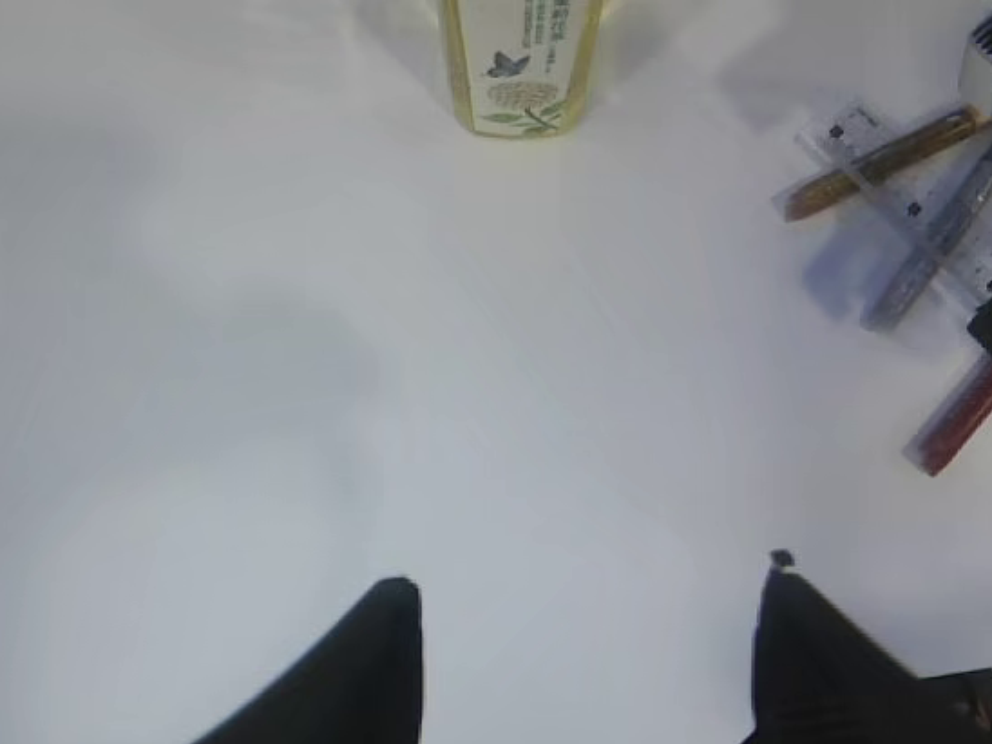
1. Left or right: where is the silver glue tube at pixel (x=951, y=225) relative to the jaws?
Right
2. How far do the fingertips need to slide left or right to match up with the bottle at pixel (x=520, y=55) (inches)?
Left: 0.9 inches
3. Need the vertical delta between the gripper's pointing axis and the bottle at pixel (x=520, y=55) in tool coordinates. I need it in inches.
Up: 3.0 inches
